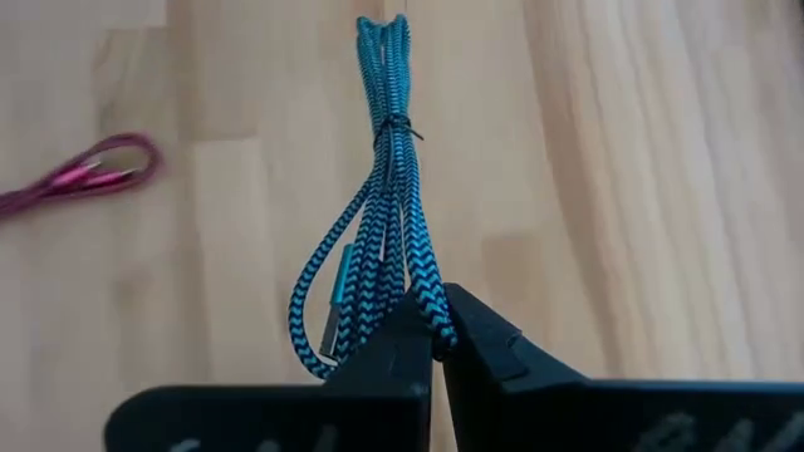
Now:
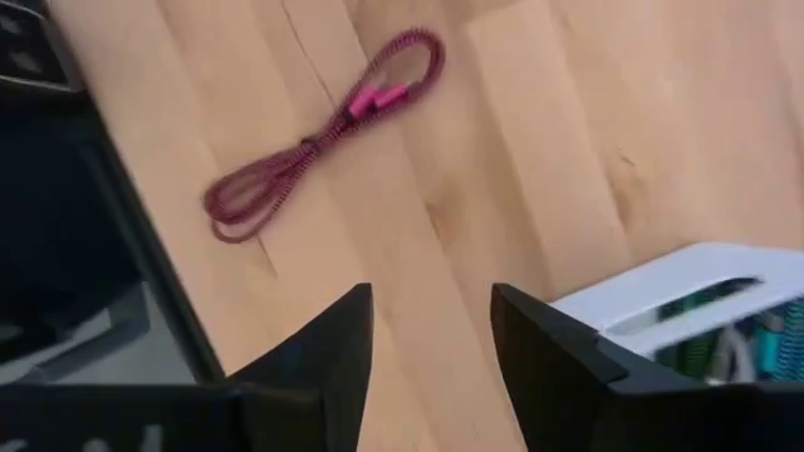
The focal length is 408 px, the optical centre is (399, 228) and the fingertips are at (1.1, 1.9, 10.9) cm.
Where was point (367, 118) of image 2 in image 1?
[75, 192]
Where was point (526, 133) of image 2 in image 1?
[220, 244]
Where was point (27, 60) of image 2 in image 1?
out of view
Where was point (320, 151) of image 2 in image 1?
[19, 207]
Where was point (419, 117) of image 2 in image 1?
[129, 206]
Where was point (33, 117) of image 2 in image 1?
out of view
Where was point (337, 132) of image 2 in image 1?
[38, 196]
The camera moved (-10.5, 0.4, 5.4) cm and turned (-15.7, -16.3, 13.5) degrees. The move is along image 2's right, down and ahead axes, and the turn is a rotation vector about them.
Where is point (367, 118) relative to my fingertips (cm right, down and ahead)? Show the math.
In image 1: (75, 192)
Lens distortion: small
Without the rotation = (75, 192) rotated by (15.7, 16.3, -13.5) degrees = (213, 146)
Shift in x = 213 - 367 = -154 px
Pixels from centre = 213 - 399 = -186 px
Depth = (focal length * move right - pixels from centre * move ahead) / shift = (408 * (-10.5) - (-186) * 5.4) / (-154) = (-4284 - (-1004.4)) / (-154) = -3279.6 / (-154) = 21.3 cm
Right of the camera = (x - centre x) * depth / focal length = (367 - 399) * 21.3 / 408 = -1.7 cm
Down from the camera = (y - centre y) * depth / focal length = (118 - 228) * 21.3 / 408 = -5.7 cm
From the fingertips = (right, down, depth) - fingertips = (-1.7, -5.7, 21.3) - (1.1, 1.9, 10.9) = (-2.8, -7.6, 10.4) cm
Between the fingers? no
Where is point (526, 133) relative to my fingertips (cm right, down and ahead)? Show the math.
In image 1: (220, 244)
Lens distortion: small
Without the rotation = (220, 244) rotated by (15.7, 16.3, -13.5) degrees = (339, 160)
Shift in x = 339 - 526 = -187 px
Pixels from centre = 339 - 399 = -60 px
Depth = (focal length * move right - pixels from centre * move ahead) / shift = (408 * (-10.5) - (-60) * 5.4) / (-187) = (-4284 - (-324)) / (-187) = -3960 / (-187) = 21.2 cm
Right of the camera = (x - centre x) * depth / focal length = (526 - 399) * 21.2 / 408 = 6.6 cm
Down from the camera = (y - centre y) * depth / focal length = (133 - 228) * 21.2 / 408 = -4.9 cm
From the fingertips = (right, down, depth) - fingertips = (6.6, -4.9, 21.2) - (1.1, 1.9, 10.9) = (5.5, -6.8, 10.3) cm
Between the fingers? no
